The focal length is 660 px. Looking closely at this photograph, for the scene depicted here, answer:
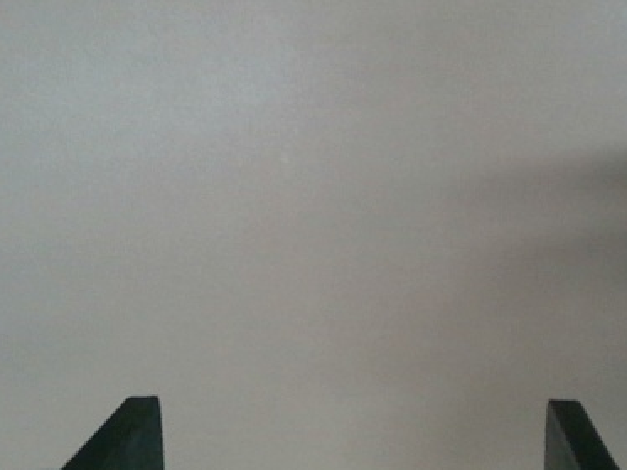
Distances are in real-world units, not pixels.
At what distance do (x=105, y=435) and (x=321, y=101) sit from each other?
49.7 centimetres

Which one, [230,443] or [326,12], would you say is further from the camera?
[230,443]

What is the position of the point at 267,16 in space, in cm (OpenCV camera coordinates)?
(-4.2, -20.1, 59.8)

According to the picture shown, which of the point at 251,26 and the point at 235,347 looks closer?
the point at 251,26

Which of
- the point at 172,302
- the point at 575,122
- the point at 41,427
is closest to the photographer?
the point at 575,122

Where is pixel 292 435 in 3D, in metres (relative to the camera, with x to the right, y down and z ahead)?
(-0.019, 0.199, 0.673)

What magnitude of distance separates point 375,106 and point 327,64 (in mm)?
58

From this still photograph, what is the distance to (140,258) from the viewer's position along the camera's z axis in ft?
2.161

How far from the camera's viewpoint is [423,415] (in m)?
0.650

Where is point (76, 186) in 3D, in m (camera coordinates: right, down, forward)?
(-0.224, -0.048, 0.654)

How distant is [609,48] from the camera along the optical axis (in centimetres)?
55.9

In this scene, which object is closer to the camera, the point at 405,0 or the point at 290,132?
the point at 405,0

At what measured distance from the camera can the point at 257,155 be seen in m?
0.624

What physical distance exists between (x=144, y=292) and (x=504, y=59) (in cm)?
41.1

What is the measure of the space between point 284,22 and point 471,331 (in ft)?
1.120

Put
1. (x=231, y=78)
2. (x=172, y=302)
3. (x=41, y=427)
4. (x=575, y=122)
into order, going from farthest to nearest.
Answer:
1. (x=41, y=427)
2. (x=172, y=302)
3. (x=231, y=78)
4. (x=575, y=122)

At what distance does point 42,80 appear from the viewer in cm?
63.8

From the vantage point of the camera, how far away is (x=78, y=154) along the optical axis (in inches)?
25.49

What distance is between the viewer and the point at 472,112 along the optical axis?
0.588 m

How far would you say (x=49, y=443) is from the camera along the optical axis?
2.328ft

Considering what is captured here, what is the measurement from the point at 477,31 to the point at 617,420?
1.322ft

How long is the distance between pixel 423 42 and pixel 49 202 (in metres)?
0.389

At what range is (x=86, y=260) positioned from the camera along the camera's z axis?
666mm
